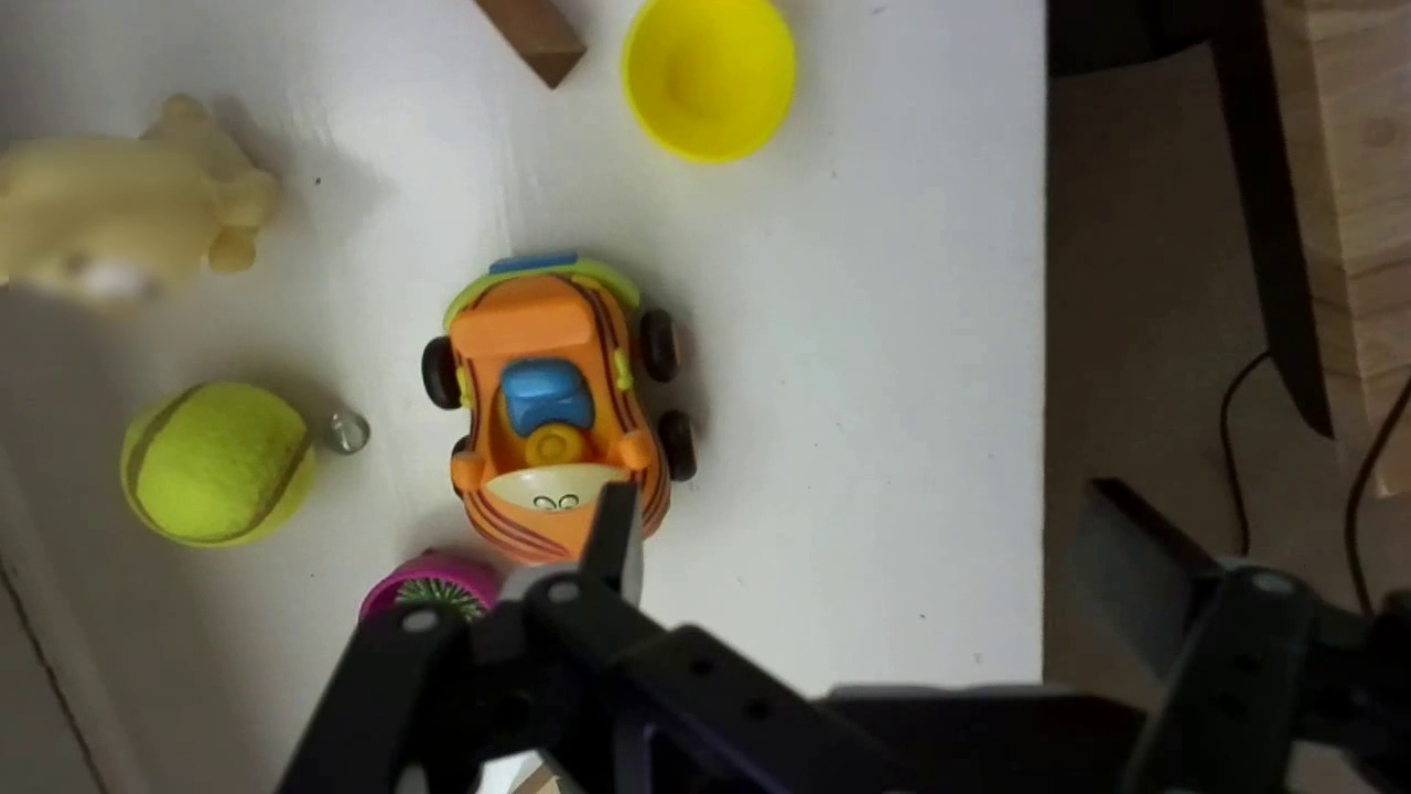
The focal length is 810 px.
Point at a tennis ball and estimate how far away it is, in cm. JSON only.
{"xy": [217, 453], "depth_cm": 28.7}
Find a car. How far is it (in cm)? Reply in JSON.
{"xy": [531, 362], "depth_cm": 27.7}
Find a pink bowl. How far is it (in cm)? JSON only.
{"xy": [443, 566], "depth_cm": 33.8}
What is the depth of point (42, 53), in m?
0.297
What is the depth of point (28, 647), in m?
0.361
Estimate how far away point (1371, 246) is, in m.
0.347
